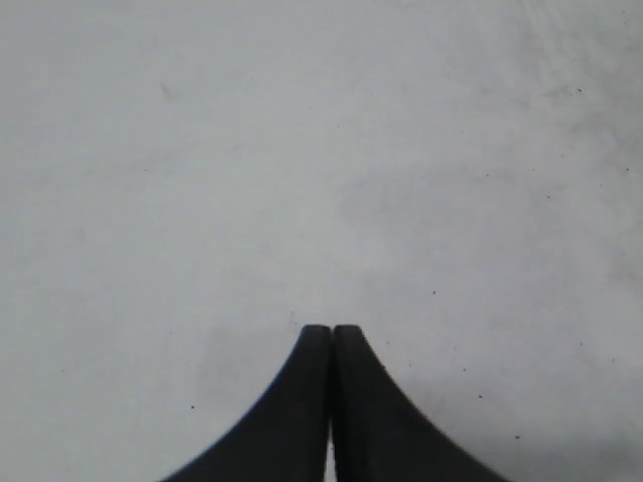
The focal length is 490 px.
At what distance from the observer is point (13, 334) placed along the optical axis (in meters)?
0.212

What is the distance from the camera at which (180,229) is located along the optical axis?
0.227 m

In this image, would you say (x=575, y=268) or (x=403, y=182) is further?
(x=403, y=182)

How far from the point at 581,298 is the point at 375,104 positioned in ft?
0.424

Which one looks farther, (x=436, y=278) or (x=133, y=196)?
(x=133, y=196)

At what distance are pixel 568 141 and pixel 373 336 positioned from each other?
0.119 metres

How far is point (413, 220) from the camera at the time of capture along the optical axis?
0.677ft

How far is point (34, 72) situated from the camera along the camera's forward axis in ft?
1.058

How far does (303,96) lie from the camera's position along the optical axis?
262mm

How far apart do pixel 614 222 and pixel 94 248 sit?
0.219 metres

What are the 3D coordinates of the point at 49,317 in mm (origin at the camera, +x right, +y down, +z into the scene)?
(-116, 42, 214)

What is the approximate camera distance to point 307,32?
0.958 ft

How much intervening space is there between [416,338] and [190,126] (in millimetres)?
165

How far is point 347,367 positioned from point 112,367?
0.452 feet

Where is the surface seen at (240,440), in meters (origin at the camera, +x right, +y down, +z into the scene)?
(-0.011, 0.031, 0.069)

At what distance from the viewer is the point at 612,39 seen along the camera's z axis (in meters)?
0.241

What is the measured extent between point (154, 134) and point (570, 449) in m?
0.232

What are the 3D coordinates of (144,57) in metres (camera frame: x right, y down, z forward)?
(-0.110, -0.100, 0.310)

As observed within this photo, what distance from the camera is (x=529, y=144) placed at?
216mm

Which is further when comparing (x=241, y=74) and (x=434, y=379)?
(x=241, y=74)

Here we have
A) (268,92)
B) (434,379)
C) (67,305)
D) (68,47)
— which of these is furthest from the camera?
(68,47)

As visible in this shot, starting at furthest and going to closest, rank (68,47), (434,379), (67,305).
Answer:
(68,47) → (67,305) → (434,379)

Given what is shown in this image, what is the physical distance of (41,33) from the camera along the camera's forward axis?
35.0 cm
